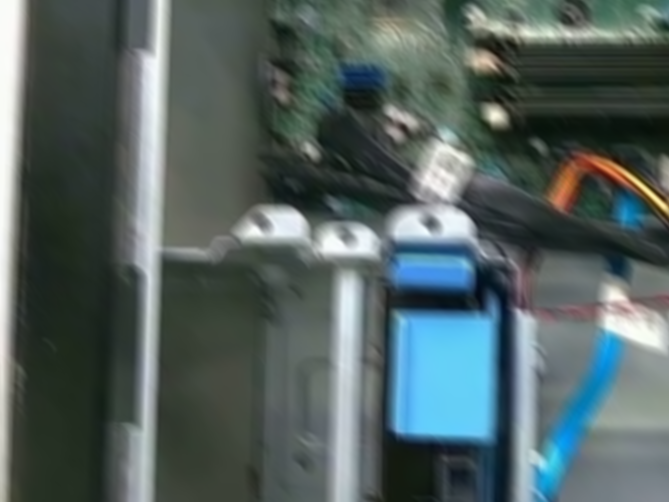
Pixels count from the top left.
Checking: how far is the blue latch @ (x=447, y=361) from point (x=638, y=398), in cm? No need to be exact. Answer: roughly 18 cm
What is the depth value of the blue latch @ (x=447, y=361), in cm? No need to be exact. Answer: roughly 16 cm
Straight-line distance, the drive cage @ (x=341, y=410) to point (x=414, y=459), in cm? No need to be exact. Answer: roughly 2 cm
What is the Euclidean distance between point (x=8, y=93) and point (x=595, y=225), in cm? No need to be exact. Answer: roughly 26 cm
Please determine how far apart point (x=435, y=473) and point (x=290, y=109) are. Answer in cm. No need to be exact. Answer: roughly 18 cm
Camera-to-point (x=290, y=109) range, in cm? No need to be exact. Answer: roughly 31 cm
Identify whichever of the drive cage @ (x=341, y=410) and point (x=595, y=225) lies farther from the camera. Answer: point (x=595, y=225)
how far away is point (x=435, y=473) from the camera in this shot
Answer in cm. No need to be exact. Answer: roughly 17 cm
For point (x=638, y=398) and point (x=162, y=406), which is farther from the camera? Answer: point (x=638, y=398)
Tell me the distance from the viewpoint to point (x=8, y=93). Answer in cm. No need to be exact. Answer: roughly 36 cm
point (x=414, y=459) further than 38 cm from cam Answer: nope
